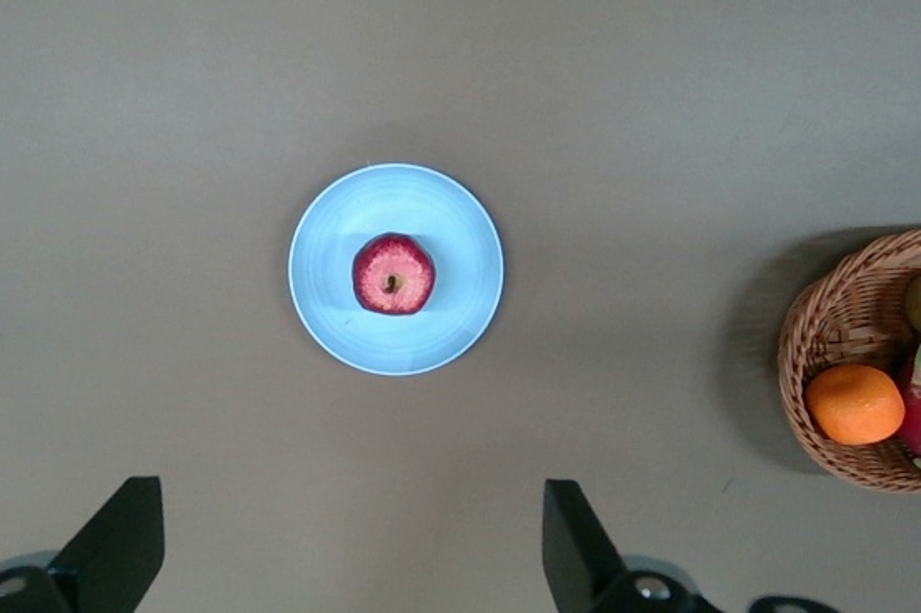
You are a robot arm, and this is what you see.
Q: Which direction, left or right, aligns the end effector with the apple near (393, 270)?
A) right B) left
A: A) right
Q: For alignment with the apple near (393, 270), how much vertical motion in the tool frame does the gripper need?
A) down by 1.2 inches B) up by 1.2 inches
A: B) up by 1.2 inches
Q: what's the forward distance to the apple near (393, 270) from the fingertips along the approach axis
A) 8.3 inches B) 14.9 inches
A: B) 14.9 inches
